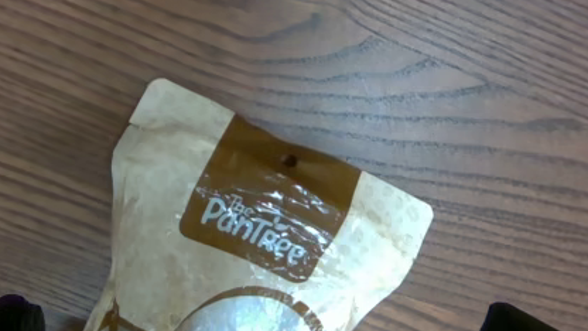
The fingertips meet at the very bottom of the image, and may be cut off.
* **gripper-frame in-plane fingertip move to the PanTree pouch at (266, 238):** right: 0.4 cm, then down: 5.6 cm
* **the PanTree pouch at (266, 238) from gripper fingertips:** 12.2 cm
